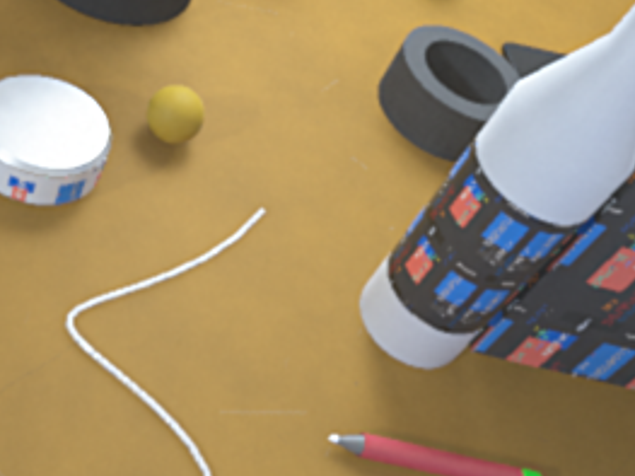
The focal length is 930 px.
Input: distance camera the can at <37, 141>
Report lengths in cm.
Output: 54.7 cm
Input: What distance separates the bottle at <542, 165> from the camera? Report lengths in cm.
Output: 48.1 cm
Input: So how far away from us is the spot at pixel <534, 233> in this picture? Report lengths in cm.
Output: 50.9 cm
Input: Estimate how far the bottle at <542, 165> lies from the can at <37, 141> in the physical scene. Report lengths in cm.
Output: 29.0 cm
Input: is the spot at pixel <609, 344> closer than 87 cm to the camera
Output: yes
Input: Is the spot at pixel <612, 88> nearer the camera than the spot at pixel <35, 160>, or is it the reverse?
Output: the spot at pixel <612, 88>
